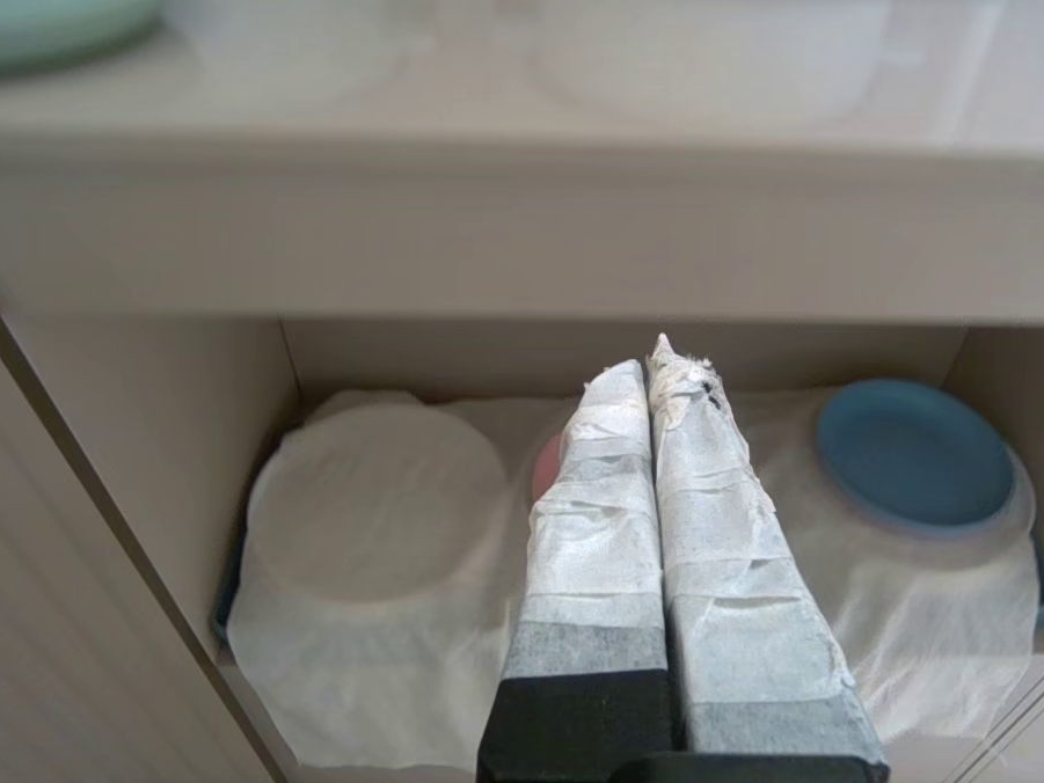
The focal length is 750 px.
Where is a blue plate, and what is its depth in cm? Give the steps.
Pixel: (914, 455)
Opposite edges: (821, 411), (1004, 503)
Size in the image = √((1004 − 821)² + (503 − 411)²) = 205 px
Real size ≈ 18.7 cm
Depth = focal length × real size / size in the image = 750 × 18.7 / 205 = 68.4 cm
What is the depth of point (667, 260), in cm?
36.3
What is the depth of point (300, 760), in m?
0.77
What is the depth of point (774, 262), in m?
0.37
